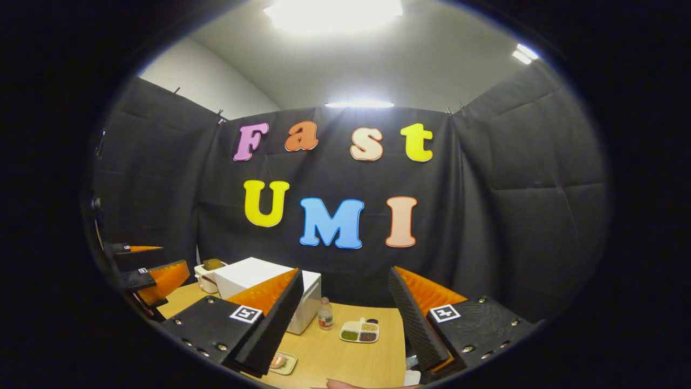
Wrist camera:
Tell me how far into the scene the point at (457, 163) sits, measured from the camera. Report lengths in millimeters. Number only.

800

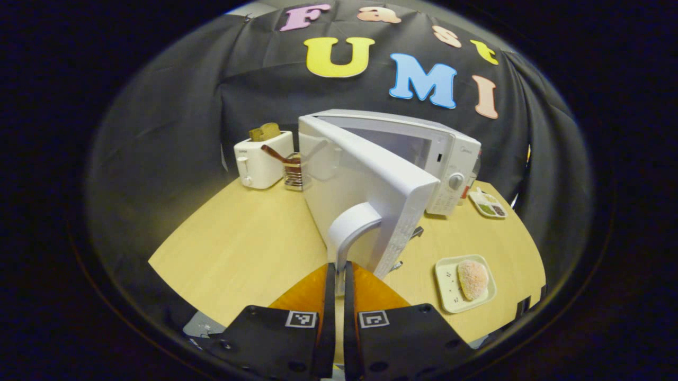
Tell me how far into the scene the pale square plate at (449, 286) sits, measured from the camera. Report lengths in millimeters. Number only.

239

